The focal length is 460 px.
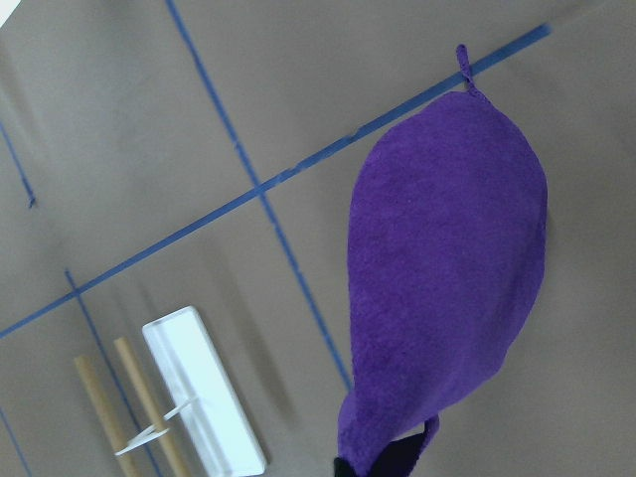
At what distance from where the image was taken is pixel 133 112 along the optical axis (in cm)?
59.5

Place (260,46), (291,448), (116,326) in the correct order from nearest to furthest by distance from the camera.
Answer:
(260,46)
(291,448)
(116,326)

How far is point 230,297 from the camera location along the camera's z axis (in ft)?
1.918

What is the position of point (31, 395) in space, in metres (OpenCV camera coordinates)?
(-0.546, 0.300, 0.868)

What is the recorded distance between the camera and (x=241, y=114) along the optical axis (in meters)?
0.520

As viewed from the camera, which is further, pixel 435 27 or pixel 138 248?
pixel 138 248

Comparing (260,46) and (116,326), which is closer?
(260,46)

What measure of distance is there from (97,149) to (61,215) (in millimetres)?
144

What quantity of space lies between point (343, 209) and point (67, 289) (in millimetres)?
516

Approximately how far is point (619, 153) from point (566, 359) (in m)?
0.183

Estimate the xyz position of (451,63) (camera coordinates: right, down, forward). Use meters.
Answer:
(0.117, -0.154, 0.408)

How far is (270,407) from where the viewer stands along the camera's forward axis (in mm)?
590

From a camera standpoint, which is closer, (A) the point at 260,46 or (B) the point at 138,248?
(A) the point at 260,46

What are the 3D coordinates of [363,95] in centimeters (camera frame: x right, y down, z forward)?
(4.3, -13.9, 45.1)

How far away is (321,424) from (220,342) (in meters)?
0.168

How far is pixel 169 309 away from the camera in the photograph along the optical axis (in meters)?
0.641

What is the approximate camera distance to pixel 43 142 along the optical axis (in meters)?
0.694

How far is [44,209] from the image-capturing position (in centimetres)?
72.6

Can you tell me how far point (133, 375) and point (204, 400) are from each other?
13.3 centimetres

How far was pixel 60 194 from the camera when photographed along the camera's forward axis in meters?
0.700

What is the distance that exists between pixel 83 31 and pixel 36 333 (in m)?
0.525

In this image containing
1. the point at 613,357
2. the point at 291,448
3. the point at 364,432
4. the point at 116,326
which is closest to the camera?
the point at 364,432

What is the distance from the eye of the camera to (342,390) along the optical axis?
20.98 inches
